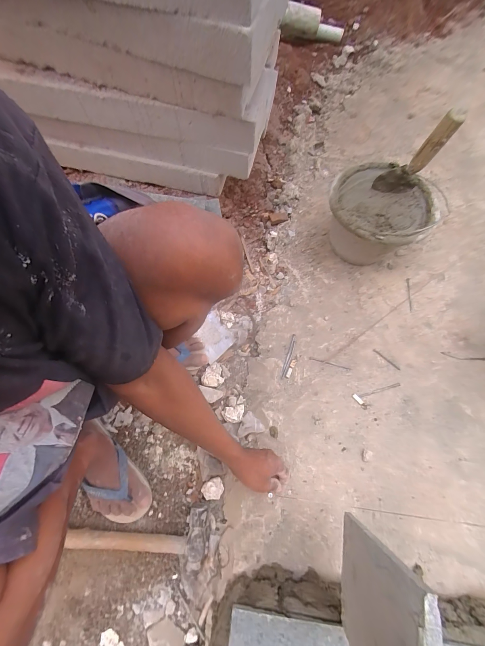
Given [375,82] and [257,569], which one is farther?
[375,82]

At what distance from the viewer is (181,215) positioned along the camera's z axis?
0.24m

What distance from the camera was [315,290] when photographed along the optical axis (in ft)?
2.43

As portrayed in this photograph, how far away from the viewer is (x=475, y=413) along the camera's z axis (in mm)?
610

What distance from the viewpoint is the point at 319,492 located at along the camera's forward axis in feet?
1.83

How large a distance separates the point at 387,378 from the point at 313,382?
0.584 ft

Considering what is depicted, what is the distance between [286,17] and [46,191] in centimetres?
132.5

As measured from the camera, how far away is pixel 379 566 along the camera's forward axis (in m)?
0.32

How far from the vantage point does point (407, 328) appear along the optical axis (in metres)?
0.69

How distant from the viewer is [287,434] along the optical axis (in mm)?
601

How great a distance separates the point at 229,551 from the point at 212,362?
383 mm

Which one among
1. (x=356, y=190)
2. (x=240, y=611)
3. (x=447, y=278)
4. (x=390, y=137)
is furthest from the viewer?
(x=390, y=137)

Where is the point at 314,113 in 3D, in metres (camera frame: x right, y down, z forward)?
(0.263, -0.766, 0.984)

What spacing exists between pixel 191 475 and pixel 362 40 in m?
1.66

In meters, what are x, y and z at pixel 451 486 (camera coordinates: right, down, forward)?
(0.432, 0.339, 0.557)

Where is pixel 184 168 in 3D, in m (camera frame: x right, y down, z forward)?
(-0.149, -0.396, 0.689)

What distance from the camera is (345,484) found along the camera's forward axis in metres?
0.56

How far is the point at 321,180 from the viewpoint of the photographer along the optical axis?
2.863 feet

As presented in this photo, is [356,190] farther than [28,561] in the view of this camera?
Yes

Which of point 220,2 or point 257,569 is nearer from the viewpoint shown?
point 220,2

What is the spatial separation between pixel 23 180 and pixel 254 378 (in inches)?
23.06

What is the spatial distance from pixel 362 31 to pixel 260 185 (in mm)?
858

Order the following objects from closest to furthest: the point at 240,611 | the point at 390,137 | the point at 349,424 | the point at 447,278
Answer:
the point at 240,611 → the point at 349,424 → the point at 447,278 → the point at 390,137
